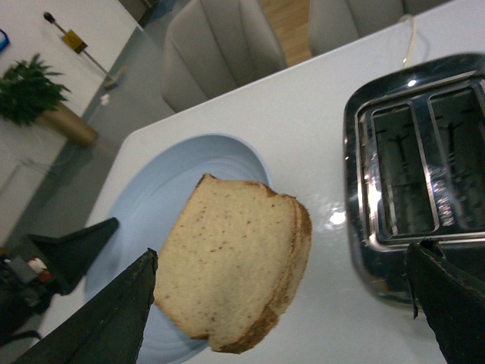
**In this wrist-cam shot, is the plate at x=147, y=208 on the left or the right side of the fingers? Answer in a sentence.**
With the gripper as reference, the plate at x=147, y=208 sits to the left.

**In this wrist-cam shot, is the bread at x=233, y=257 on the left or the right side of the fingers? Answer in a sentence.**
With the gripper as reference, the bread at x=233, y=257 sits to the left.

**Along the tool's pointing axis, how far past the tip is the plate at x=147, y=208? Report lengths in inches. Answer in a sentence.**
Depth-wise, along the approach, the plate at x=147, y=208 lies in front of the fingers by 7.3 in.

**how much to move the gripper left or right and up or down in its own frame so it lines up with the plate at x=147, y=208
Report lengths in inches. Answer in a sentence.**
Aligning the claw with the plate at x=147, y=208 in the gripper's frame takes 4.3 in left and 4.3 in down.

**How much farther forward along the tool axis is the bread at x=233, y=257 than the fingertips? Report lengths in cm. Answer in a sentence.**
Along the gripper's pointing direction, the bread at x=233, y=257 lies ahead of the fingertips by 6.3 cm.

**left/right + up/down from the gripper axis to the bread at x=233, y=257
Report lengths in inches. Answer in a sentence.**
To line the gripper up with the bread at x=233, y=257 in its own frame, it should move 0.6 in left and 2.4 in down.

